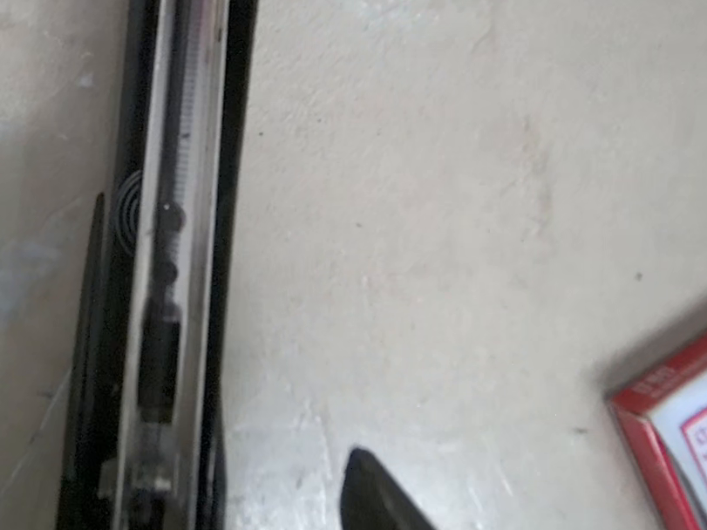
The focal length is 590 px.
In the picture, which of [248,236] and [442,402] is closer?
[248,236]

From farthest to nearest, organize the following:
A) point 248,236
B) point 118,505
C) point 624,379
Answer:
point 624,379 → point 248,236 → point 118,505

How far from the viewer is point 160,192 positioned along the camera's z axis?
9.8 centimetres

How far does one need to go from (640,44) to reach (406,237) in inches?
3.19

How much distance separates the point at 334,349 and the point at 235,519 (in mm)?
39

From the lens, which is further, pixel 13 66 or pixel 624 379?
pixel 624 379

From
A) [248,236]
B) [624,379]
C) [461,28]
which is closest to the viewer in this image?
[248,236]

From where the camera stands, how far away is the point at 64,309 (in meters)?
0.11

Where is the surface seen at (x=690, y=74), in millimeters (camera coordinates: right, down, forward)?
(82, -48, 181)

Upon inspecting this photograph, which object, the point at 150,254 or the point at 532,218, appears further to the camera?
the point at 532,218

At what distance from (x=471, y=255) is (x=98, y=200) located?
8.7 centimetres

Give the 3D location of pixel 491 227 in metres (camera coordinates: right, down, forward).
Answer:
(0.030, -0.010, 0.155)

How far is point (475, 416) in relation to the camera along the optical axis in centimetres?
15.6

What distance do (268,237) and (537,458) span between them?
79mm

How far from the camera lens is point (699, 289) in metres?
0.18

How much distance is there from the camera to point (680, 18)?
179 mm

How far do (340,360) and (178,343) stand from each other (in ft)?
0.16

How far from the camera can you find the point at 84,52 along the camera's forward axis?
107mm

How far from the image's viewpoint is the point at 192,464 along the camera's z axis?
100mm

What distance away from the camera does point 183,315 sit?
0.10 metres

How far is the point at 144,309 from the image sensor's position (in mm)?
96

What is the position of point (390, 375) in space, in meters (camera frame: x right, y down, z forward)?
(0.006, 0.022, 0.145)

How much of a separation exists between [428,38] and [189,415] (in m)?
0.10
